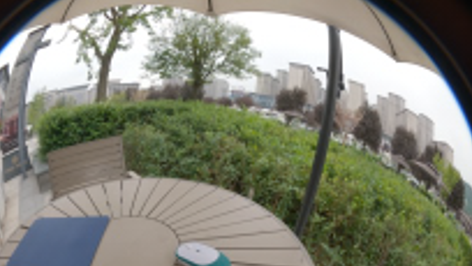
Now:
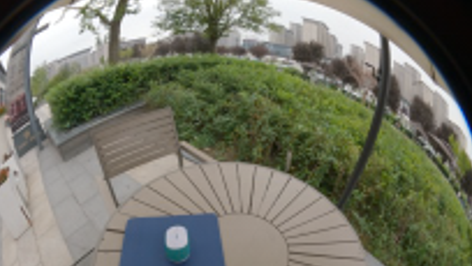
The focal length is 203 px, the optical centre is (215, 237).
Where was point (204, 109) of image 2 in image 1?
[172, 151]
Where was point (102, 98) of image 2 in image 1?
[83, 135]
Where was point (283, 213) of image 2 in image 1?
[190, 218]
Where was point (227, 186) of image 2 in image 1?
[138, 195]
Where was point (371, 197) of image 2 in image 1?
[343, 227]
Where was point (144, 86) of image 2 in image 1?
[122, 128]
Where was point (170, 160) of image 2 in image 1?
hidden
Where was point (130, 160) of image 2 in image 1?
[78, 185]
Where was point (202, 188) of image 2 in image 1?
[111, 197]
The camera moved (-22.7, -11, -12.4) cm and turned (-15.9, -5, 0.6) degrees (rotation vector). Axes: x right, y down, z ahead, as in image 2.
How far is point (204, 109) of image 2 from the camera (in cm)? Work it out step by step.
Match in image 1: (172, 151)
Lens distortion: too large to triangulate
Estimated depth ≈ 211.2 cm
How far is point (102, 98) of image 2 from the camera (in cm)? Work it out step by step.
Match in image 1: (83, 135)
Lens distortion: too large to triangulate
Estimated depth ≈ 218.4 cm
